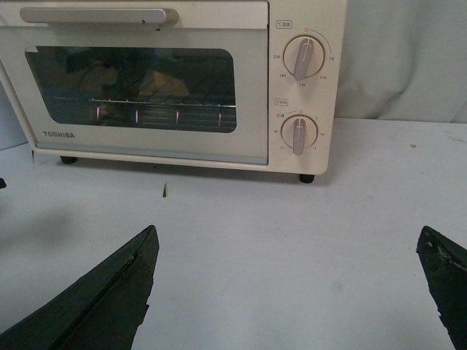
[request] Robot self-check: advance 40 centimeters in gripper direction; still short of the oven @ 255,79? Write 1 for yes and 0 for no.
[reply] 0
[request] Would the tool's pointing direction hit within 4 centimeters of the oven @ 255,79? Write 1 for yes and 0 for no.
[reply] 1
